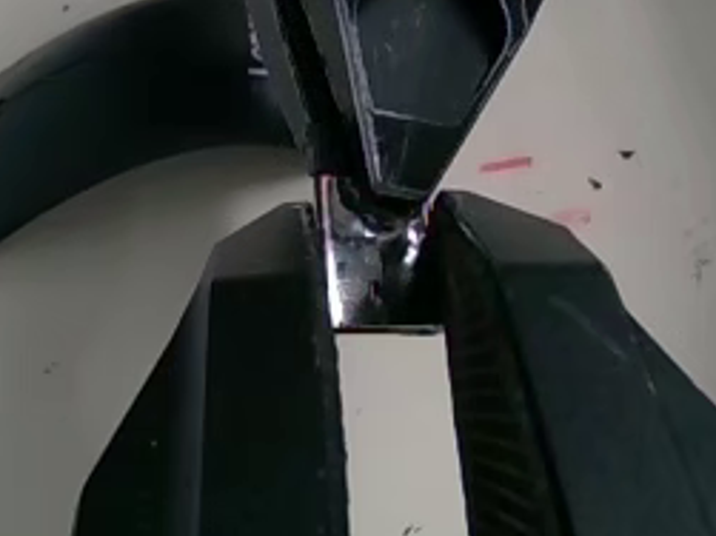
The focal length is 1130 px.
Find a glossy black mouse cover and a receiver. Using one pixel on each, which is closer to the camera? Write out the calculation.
Glossy black mouse cover: pixel (95, 115), depth ≈ 25.0 cm
Receiver: pixel (375, 275), depth ≈ 9.7 cm
Depths: 9.7 < 25.0
Answer: receiver
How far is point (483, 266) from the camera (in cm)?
8.1
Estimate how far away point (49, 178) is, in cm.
25.6
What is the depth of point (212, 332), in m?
0.075
